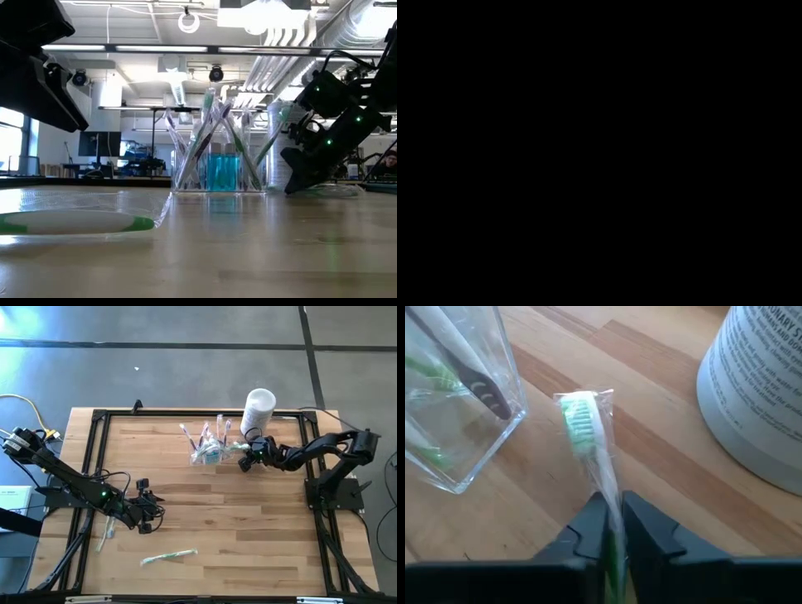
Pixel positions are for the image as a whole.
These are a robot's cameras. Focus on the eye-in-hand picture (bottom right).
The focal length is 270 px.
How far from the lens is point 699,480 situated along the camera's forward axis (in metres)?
0.12

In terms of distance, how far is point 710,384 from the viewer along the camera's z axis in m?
0.12

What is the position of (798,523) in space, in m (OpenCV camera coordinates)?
(0.077, 0.027, 0.109)

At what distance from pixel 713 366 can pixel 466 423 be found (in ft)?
0.38

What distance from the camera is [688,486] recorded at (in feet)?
0.38

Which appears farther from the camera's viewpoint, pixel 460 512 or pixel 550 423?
pixel 550 423

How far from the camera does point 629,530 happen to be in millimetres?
93

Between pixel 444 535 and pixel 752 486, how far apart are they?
5.05 inches

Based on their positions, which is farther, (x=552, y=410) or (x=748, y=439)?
(x=552, y=410)

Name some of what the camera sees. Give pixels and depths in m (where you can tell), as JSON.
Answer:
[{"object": "white cylindrical container", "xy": [785, 398], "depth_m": 0.088}, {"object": "wrapped green toothbrush", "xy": [588, 430]}]

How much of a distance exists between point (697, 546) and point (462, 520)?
8.9 centimetres

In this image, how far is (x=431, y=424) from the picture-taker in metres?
0.12

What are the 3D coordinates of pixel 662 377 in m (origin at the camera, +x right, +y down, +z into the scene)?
(0.031, -0.041, 0.144)

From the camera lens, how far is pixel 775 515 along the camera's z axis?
0.11 m

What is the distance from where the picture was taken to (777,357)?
0.09 meters

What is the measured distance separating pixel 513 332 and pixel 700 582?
162mm

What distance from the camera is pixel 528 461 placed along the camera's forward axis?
0.12m
